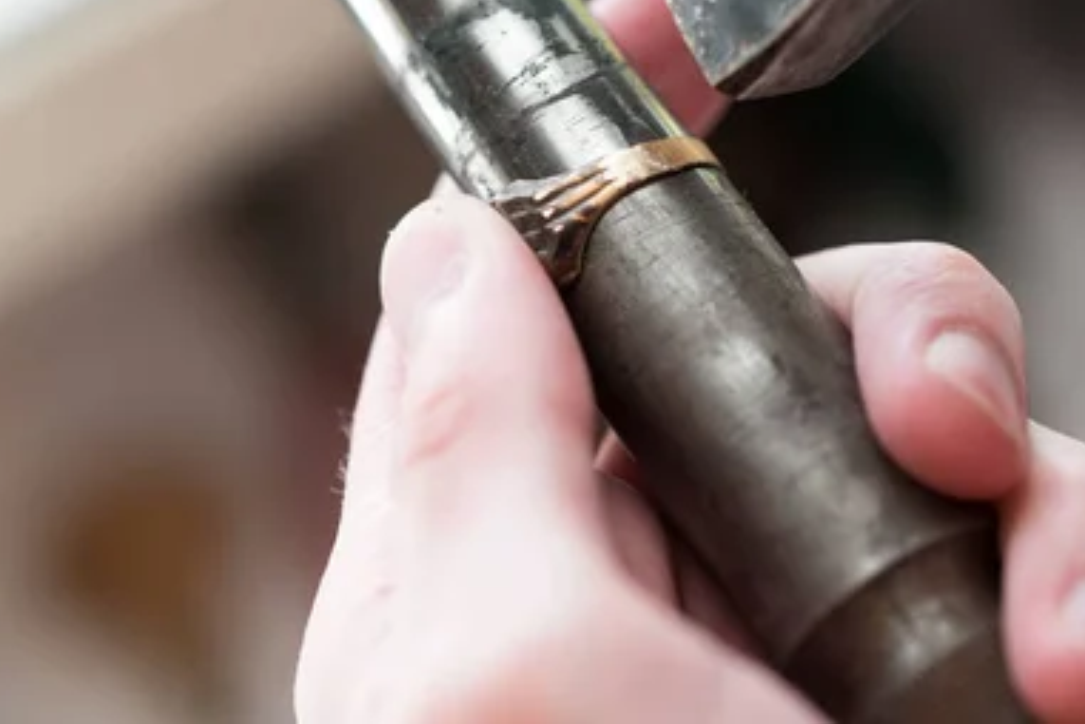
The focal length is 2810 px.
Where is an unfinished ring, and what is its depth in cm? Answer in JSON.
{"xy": [590, 198], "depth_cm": 31.4}
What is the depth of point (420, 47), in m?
0.331
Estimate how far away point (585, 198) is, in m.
0.314
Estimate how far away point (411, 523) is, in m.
0.317
